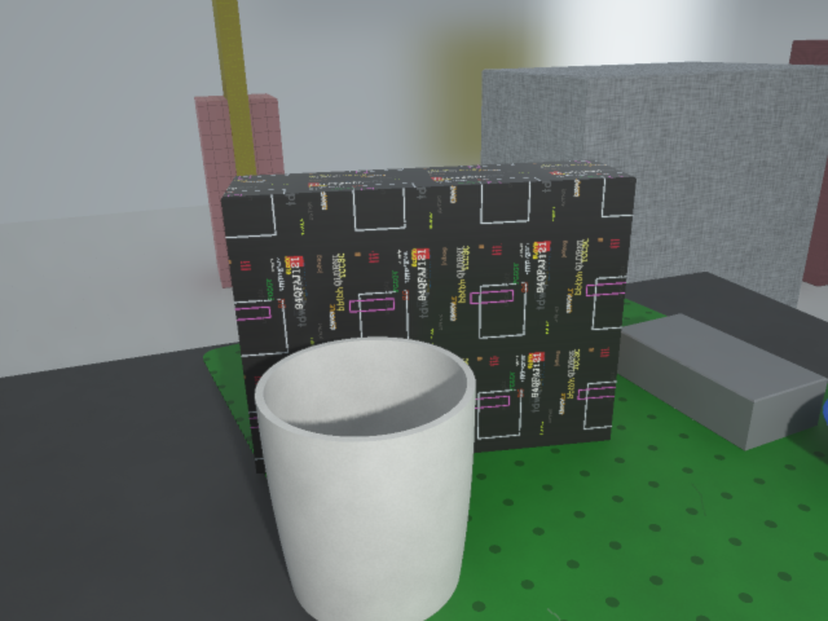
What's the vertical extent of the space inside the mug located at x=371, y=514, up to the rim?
around 7.8 cm

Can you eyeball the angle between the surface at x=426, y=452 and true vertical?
around 0 degrees

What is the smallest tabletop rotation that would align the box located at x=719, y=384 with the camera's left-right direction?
around 65 degrees

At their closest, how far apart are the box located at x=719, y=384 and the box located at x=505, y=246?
around 3.8 cm

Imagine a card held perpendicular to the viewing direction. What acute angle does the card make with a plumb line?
around 22 degrees

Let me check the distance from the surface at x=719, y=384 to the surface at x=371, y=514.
around 21.1 cm

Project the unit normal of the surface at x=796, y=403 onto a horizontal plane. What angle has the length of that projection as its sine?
around 90 degrees

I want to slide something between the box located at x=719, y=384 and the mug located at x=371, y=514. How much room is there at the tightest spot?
around 15.5 cm

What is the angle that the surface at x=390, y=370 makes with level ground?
around 89 degrees

